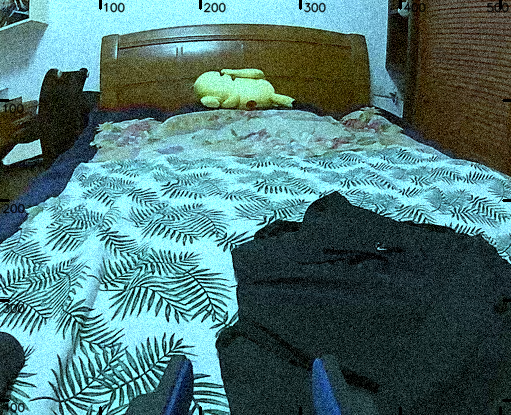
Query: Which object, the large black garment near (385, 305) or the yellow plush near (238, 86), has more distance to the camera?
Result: Probably the yellow plush.
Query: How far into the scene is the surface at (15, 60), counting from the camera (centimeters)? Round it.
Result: The surface at (15, 60) sits about 160 centimetres away.
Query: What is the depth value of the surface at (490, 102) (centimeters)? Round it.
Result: 109 centimetres from the camera.
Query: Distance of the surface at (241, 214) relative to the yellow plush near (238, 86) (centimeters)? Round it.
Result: My estimate is 113 centimetres.
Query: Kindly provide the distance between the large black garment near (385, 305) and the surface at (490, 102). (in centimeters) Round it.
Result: Just about 115 centimetres.
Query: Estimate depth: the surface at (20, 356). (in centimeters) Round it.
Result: I'd say 27 centimetres.
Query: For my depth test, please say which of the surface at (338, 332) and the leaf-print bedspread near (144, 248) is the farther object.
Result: The more distant is the leaf-print bedspread near (144, 248).
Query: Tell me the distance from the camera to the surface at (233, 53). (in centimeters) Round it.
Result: 175 centimetres from the camera.
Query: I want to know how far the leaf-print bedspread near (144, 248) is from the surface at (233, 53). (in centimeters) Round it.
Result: Estimated: 152 centimetres.
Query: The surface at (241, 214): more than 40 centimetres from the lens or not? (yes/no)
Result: yes
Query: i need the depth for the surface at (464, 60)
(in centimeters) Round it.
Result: It's about 121 centimetres away.
